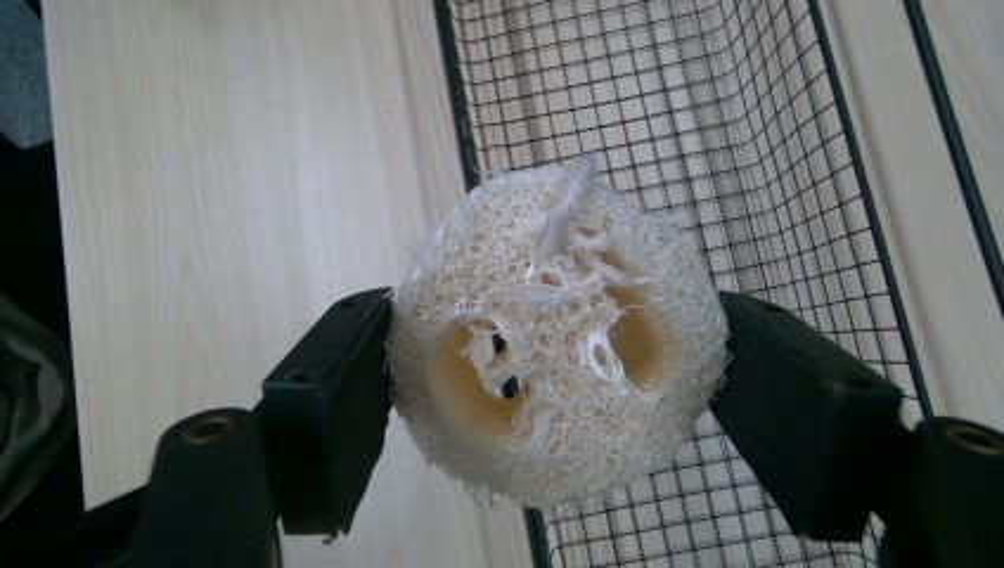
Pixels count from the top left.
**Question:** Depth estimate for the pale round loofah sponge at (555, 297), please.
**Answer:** Around 7.4 centimeters.

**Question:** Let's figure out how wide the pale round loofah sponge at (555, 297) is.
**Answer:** Around 4.8 centimeters.

